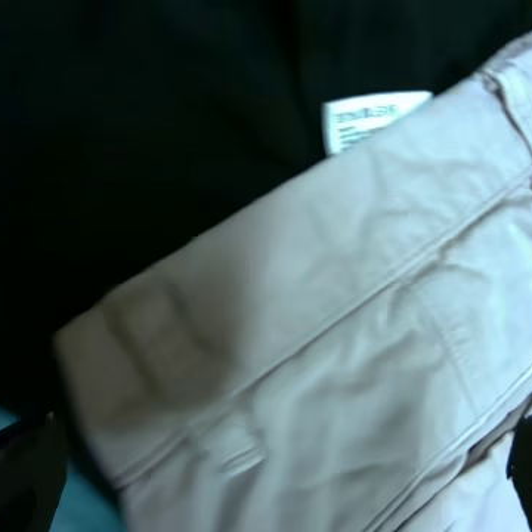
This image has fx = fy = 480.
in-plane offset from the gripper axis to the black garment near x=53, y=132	2 inches to the left; 2 inches up
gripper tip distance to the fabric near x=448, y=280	3 inches
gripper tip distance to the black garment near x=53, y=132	3 inches
